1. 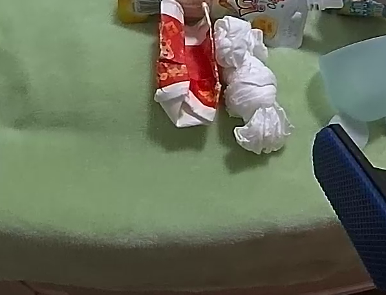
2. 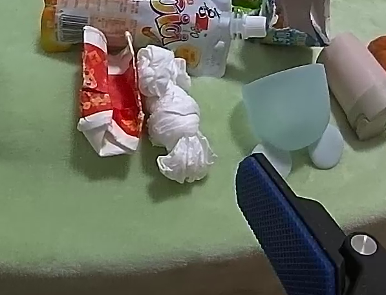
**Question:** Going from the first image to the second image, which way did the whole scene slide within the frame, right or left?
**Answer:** left

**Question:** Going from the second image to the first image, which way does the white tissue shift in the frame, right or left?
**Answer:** right

